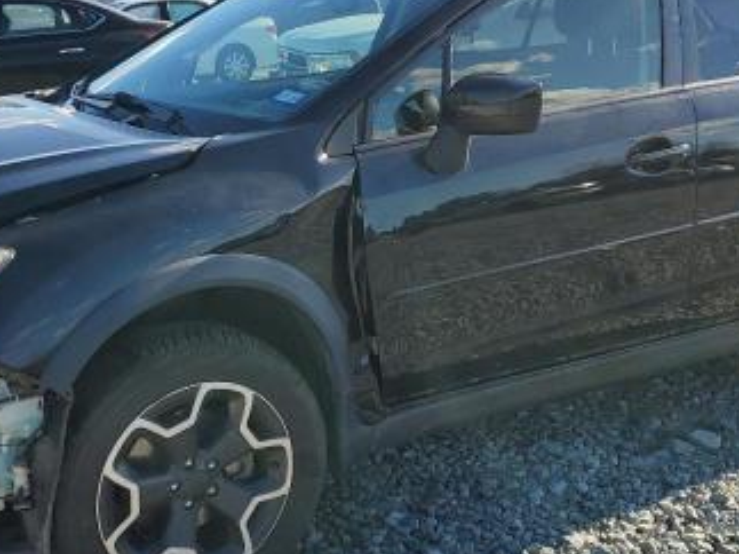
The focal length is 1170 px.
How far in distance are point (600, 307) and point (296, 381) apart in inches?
44.7

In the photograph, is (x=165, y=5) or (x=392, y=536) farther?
(x=165, y=5)

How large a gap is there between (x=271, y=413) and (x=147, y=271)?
0.52 metres

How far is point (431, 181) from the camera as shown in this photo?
327cm

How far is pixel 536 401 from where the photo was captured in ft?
12.0

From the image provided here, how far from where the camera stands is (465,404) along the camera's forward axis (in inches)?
137

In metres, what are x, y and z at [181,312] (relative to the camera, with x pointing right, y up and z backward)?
(-0.49, -0.09, -3.01)

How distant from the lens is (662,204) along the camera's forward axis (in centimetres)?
375

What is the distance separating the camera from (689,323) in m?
3.97

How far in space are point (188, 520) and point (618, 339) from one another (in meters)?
1.57

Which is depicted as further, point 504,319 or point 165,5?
point 165,5

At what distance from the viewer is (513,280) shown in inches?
137

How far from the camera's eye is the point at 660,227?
3769 millimetres

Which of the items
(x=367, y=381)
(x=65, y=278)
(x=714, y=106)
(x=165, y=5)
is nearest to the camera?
(x=65, y=278)

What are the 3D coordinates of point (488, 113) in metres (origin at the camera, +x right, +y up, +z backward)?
(0.32, 0.44, -3.17)

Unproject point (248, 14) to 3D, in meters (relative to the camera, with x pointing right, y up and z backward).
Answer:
(-0.42, 0.91, -4.04)

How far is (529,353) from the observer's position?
360cm

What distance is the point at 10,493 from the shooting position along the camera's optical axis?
2.76 metres

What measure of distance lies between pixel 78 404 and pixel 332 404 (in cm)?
74

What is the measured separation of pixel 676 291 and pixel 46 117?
210 centimetres

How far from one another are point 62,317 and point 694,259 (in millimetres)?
2154

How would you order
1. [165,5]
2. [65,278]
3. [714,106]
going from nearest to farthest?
1. [65,278]
2. [714,106]
3. [165,5]

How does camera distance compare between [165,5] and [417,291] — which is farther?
[165,5]
